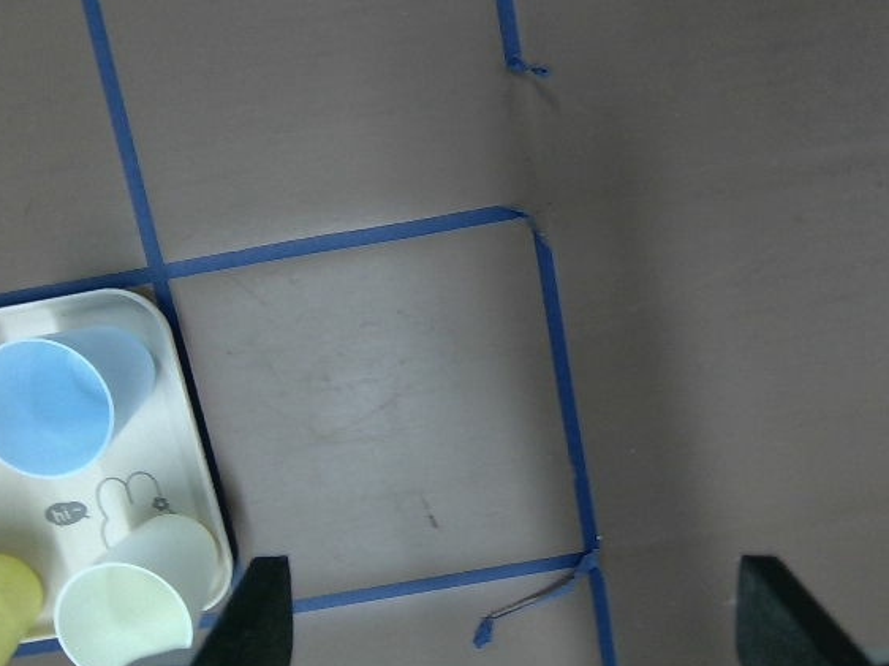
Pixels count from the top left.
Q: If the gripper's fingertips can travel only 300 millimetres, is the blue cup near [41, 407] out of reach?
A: yes
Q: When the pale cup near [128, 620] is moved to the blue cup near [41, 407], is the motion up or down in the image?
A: up
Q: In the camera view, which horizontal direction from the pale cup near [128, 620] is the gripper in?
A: right
